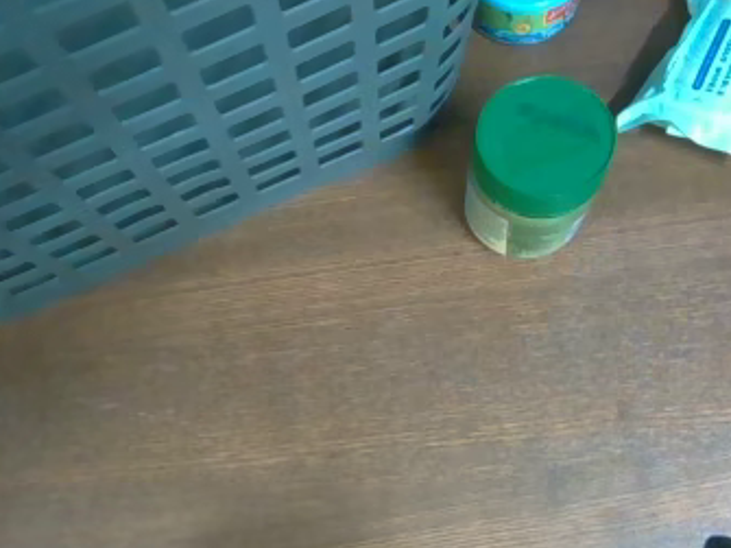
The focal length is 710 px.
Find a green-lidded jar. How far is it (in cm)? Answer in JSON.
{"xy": [544, 134], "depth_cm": 33.8}
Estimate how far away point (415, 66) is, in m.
0.335
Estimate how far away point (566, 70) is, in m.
0.441
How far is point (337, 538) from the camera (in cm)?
37.6
